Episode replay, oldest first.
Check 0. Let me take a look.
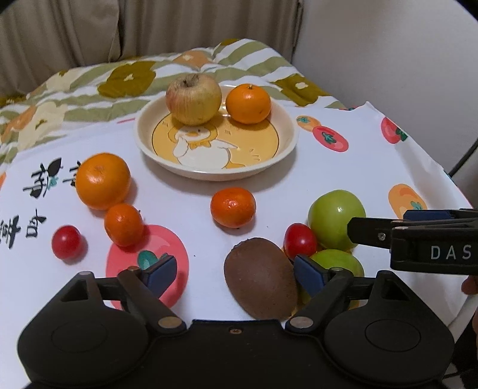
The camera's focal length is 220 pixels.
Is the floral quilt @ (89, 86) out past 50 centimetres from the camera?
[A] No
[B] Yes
B

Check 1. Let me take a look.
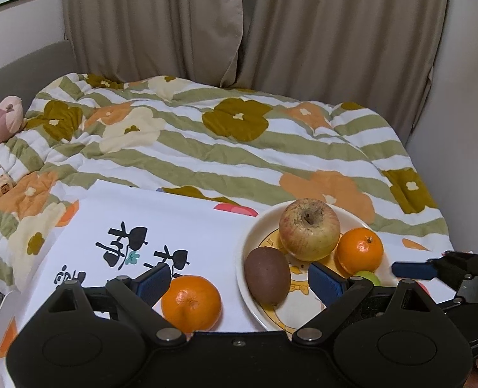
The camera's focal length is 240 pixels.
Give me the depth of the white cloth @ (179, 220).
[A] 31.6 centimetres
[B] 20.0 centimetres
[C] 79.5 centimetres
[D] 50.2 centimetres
A

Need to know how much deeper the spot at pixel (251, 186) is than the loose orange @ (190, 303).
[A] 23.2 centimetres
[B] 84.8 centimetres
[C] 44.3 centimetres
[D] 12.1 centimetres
C

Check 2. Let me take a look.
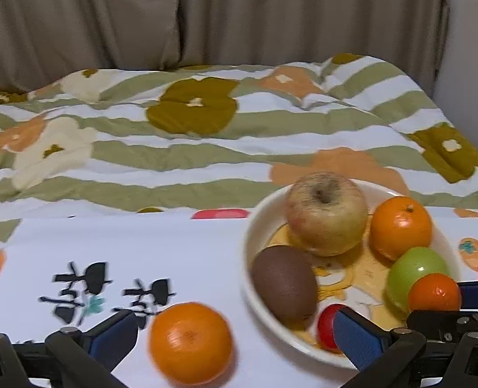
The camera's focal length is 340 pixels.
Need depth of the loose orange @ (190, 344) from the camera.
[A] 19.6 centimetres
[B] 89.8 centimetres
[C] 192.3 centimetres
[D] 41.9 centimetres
A

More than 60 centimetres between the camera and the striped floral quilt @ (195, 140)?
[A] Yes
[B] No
A

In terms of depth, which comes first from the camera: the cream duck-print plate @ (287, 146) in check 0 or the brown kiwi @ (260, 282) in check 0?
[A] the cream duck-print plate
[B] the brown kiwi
B

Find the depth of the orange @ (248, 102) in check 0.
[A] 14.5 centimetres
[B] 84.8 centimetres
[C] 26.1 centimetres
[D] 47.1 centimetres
C

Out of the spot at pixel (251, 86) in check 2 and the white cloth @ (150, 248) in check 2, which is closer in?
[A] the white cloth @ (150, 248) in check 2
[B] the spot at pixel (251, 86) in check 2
A

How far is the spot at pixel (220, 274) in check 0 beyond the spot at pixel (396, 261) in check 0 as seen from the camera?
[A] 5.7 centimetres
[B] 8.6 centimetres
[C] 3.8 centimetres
B

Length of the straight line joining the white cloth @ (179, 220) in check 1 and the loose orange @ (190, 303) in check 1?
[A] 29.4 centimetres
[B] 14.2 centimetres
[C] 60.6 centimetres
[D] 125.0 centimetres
B

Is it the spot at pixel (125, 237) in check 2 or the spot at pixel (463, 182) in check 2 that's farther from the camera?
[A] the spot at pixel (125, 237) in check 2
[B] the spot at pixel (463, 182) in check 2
B

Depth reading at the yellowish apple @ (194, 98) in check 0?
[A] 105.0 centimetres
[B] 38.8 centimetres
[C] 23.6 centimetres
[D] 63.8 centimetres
C

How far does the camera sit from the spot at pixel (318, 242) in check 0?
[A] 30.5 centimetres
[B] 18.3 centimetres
B

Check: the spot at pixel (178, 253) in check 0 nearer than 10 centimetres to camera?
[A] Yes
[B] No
B

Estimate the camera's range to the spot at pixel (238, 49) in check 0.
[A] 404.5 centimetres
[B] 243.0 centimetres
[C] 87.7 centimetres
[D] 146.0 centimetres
C

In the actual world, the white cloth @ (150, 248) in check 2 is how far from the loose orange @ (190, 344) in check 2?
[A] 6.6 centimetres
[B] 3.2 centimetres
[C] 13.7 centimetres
C

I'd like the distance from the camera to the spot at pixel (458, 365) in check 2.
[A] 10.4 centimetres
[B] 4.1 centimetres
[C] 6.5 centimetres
C

